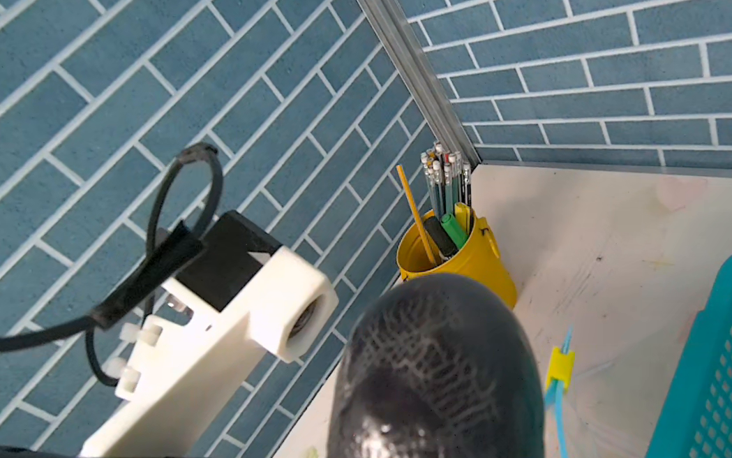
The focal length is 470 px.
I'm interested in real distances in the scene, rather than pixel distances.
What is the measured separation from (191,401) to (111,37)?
0.457 m

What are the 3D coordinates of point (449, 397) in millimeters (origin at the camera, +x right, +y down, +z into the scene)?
(13, 24, 67)

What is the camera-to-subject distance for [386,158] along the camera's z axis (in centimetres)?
72.5

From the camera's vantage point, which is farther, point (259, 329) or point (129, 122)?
point (129, 122)

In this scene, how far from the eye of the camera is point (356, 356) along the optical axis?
0.078m

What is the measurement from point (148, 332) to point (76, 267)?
39.4 cm

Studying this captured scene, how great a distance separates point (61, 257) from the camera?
50.7 centimetres

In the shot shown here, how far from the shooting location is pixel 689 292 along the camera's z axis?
407mm

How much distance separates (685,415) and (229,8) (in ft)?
1.878

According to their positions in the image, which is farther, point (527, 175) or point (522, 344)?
point (527, 175)

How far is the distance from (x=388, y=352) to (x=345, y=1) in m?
0.655

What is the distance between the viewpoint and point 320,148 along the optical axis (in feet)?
2.167

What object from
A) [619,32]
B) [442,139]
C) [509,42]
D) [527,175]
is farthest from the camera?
[442,139]

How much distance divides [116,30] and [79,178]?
0.139 metres

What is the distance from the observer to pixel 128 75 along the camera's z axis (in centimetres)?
52.9

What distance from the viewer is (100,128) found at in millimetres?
518

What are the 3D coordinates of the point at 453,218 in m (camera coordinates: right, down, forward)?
(0.090, -0.007, 0.462)

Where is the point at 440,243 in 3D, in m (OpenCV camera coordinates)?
(0.077, 0.016, 0.467)

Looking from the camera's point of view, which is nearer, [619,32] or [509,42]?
[619,32]

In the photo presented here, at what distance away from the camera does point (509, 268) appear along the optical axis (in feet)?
1.853

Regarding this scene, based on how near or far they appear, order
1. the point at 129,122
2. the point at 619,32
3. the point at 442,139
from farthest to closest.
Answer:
the point at 442,139 > the point at 129,122 > the point at 619,32

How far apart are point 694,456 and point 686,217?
0.286 meters

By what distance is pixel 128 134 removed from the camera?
53.2 cm
